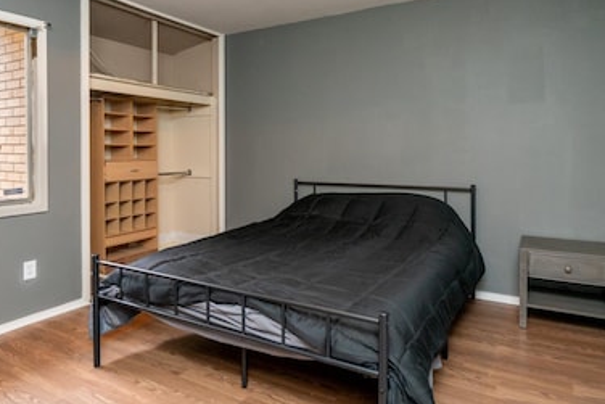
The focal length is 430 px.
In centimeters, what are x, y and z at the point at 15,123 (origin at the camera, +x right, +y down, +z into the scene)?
(-193, -54, 280)

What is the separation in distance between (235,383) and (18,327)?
5.39ft

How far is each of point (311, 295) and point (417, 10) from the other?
2.58 m

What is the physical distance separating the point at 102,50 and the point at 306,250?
125 inches

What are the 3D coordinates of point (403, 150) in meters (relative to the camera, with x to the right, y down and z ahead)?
(0.84, -0.45, 3.55)

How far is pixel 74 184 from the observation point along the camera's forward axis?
3.11 meters

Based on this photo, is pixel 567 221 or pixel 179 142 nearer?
pixel 567 221

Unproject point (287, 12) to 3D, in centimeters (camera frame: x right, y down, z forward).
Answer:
(-14, -172, 365)

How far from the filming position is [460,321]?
2.96 m

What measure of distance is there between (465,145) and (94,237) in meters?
3.34

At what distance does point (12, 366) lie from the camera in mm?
2361

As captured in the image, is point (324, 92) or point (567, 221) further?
point (324, 92)

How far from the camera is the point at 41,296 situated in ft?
9.78

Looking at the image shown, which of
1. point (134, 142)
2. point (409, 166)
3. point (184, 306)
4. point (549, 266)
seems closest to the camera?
point (184, 306)

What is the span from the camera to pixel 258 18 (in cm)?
383

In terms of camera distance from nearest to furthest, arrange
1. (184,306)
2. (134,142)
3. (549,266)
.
(184,306)
(549,266)
(134,142)

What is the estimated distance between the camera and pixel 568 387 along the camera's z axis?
2166 mm

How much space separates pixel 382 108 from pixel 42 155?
2.61 metres

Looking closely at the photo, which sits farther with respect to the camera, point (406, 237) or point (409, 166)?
point (409, 166)

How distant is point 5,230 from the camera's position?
2739 millimetres

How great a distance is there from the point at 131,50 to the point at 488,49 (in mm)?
3615

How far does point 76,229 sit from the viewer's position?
315cm

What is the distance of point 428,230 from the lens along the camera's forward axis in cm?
297
